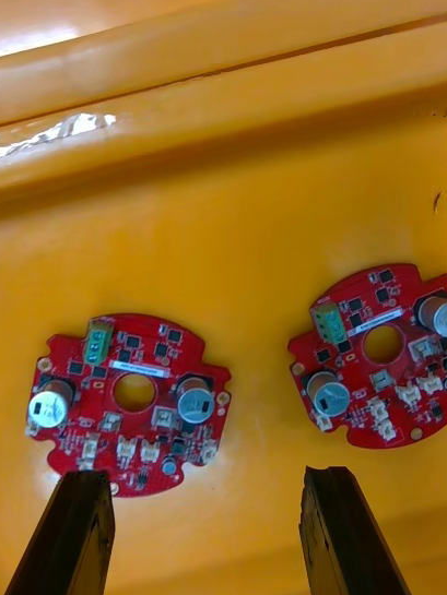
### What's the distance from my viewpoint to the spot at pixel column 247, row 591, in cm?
26.4 cm

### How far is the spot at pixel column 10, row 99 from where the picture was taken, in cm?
10.6 cm

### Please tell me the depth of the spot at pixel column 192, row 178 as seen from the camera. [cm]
18.0 cm

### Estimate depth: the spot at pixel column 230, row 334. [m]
0.205 m

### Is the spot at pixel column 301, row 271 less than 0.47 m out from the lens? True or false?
true

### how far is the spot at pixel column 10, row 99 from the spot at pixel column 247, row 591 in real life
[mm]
286 mm

